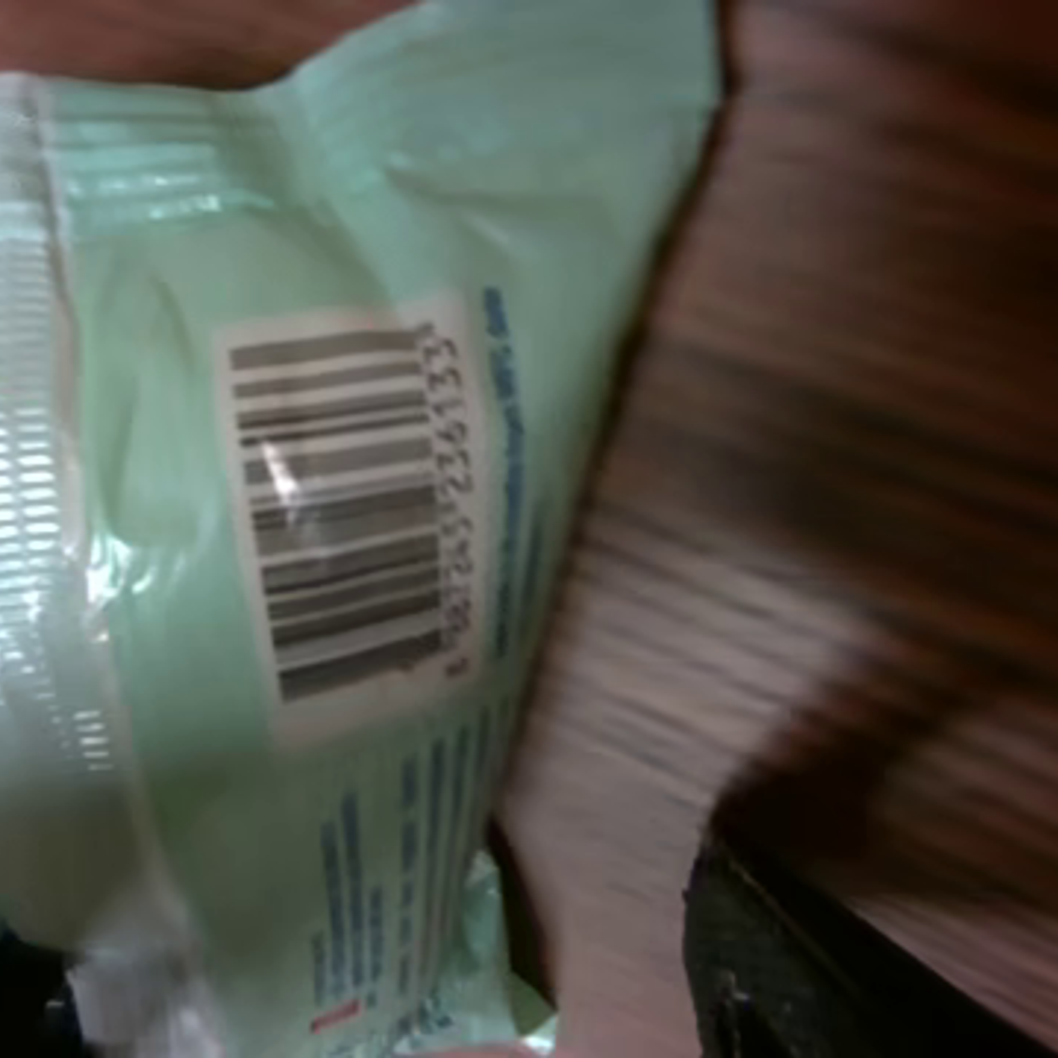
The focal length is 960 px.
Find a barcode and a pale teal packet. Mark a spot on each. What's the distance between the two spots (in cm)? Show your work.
Barcode: pixel (351, 415), depth: about 6.0 cm
Pale teal packet: pixel (195, 333), depth: about 5.9 cm
Offset across the image: about 1.1 cm
Depth offset = 6.0 - 5.9 = 0.1 cm
Straight-line distance = sqrt(offset across the image^2 + depth offset^2) = sqrt(1.1^2 + 0.1^2) = 1.1 cm
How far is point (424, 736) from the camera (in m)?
0.072
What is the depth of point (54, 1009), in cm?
7.5
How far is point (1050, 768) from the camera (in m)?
0.078
